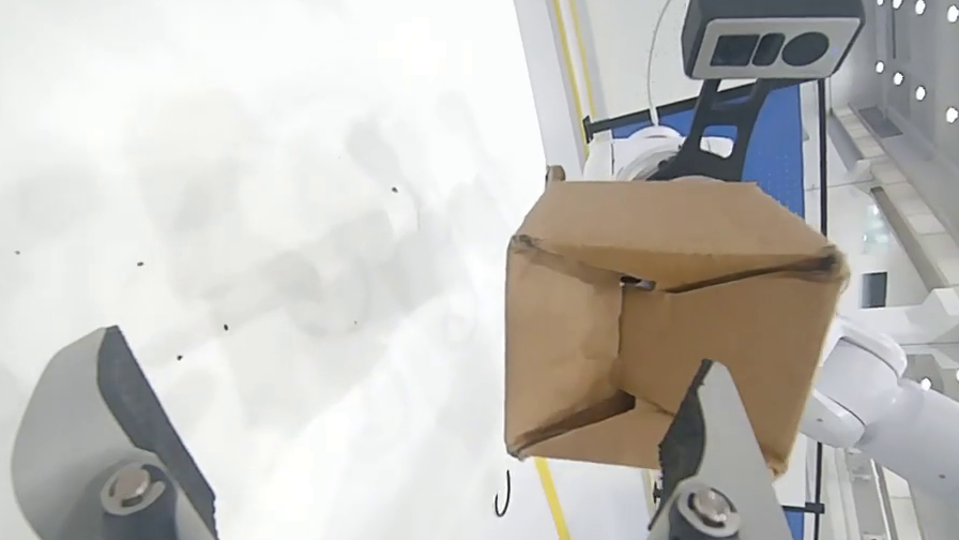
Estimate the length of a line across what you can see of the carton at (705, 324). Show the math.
Physical size ≈ 8.7 cm
Endpoints: (505, 315), (828, 331)
Apparent size = √((828 − 505)² + (331 − 315)²) = 323 px
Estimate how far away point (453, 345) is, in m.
0.46
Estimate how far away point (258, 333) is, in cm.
27.9
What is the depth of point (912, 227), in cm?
476.4
